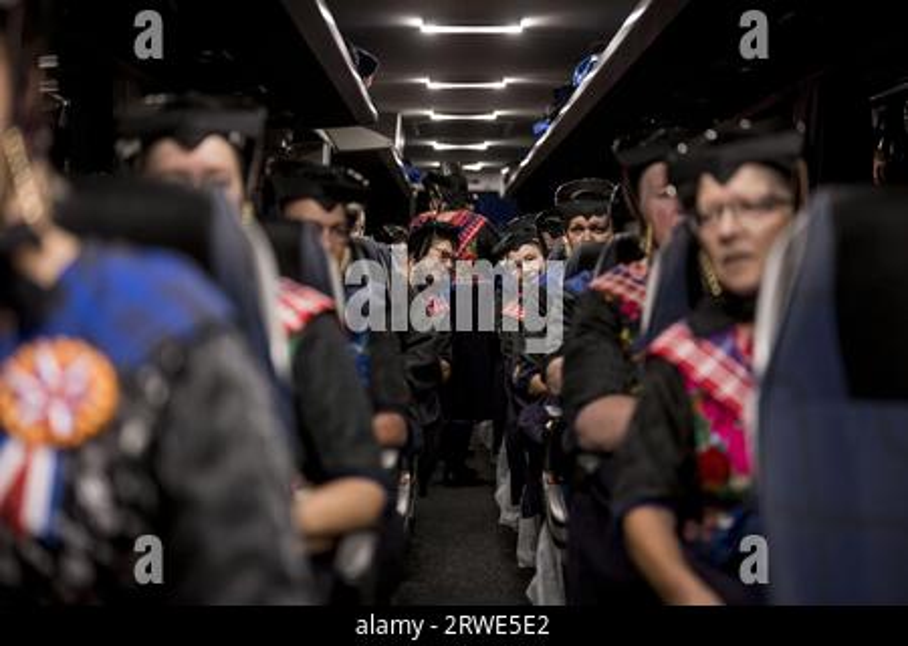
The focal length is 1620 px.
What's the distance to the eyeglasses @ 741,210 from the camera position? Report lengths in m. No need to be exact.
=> 2.59m, roughly.
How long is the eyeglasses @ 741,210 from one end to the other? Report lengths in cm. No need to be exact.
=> That's around 16cm.
